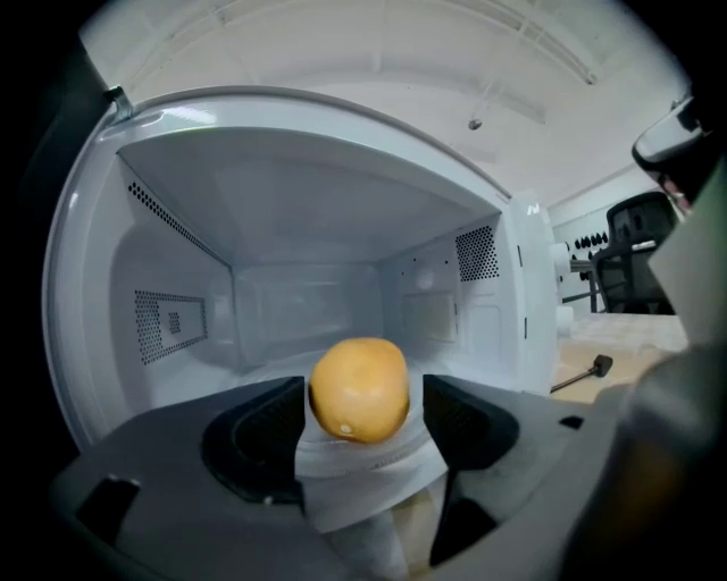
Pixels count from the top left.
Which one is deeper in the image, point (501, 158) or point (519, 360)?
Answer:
Point (501, 158)
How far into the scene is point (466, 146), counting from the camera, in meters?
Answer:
2.51 m
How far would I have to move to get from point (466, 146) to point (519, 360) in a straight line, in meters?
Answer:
4.21 m
